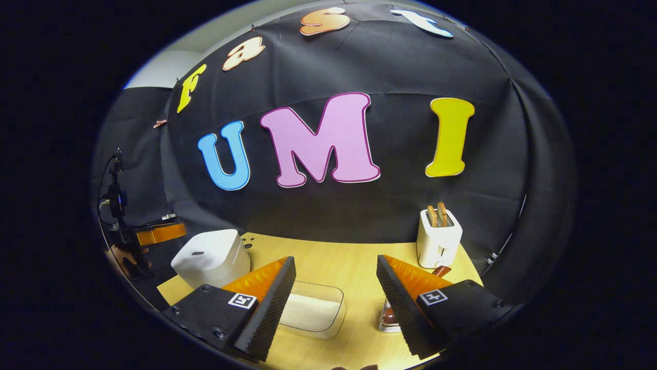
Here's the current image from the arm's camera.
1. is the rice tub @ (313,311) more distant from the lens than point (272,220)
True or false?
False.
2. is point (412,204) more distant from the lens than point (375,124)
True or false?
True.
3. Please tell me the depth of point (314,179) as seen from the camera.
The range from the camera to point (314,179) is 21.5 inches.
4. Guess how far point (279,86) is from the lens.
The scene depth at point (279,86) is 16.1 inches.
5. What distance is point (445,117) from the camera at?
Relative to the camera, point (445,117) sits at a depth of 14.2 inches.
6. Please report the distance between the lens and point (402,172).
The camera is separated from point (402,172) by 19.2 inches.
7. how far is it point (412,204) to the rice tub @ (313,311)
Between point (412,204) and the rice tub @ (313,311), the distance is 19.9 inches.
